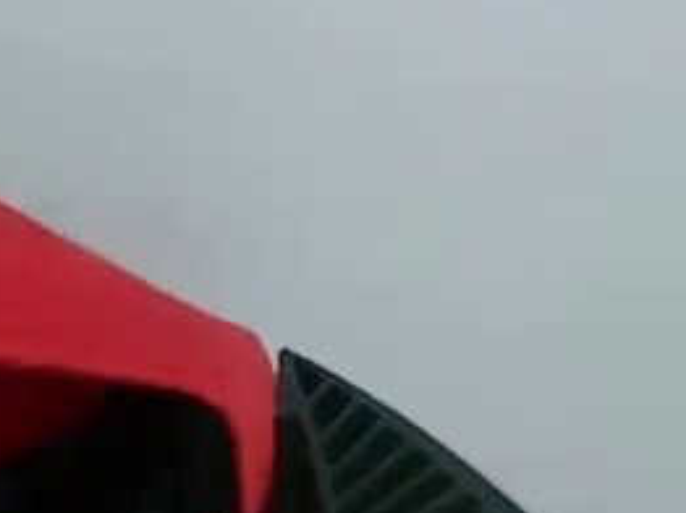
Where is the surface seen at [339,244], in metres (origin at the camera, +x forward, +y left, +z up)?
(0.469, 0.002, 0.005)

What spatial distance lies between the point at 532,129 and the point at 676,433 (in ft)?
0.45

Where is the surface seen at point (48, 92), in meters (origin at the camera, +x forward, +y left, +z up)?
(0.465, 0.117, 0.065)

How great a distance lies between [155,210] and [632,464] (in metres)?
0.22

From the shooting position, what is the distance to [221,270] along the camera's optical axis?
482mm

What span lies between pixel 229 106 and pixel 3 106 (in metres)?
0.09

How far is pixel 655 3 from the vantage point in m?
0.41

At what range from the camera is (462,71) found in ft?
1.42

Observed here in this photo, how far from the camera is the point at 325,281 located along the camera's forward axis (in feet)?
1.56

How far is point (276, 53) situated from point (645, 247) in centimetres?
15.7

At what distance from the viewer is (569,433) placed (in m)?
0.48

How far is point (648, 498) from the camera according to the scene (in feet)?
1.60

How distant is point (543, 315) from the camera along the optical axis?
0.47 m

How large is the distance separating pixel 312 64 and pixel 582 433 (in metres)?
0.18

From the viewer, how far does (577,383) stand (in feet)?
1.56

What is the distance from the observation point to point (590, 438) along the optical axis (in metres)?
0.48

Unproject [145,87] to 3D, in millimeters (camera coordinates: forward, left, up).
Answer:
(457, 77, 66)
